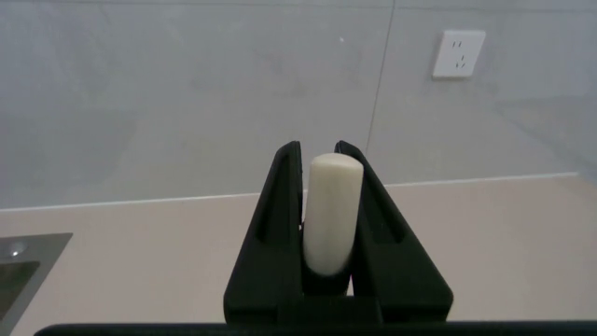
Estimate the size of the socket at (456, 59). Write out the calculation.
Physical size ≈ 8.5 cm
Edges: (452, 77), (465, 30)
Size in the image = √((465 − 452)² + (77 − 30)²) = 49 px
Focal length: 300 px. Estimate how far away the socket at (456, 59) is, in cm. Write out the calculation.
Depth = focal length × physical size ÷ size in the image = 300 × 8.5 ÷ 49 = 52.0 cm
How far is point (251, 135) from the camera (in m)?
0.604
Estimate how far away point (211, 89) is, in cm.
54.2
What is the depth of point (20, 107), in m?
0.521
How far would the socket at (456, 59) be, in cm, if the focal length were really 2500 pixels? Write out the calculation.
Depth = focal length × physical size ÷ size in the image = 2500 × 8.5 ÷ 49 = 433.7 cm
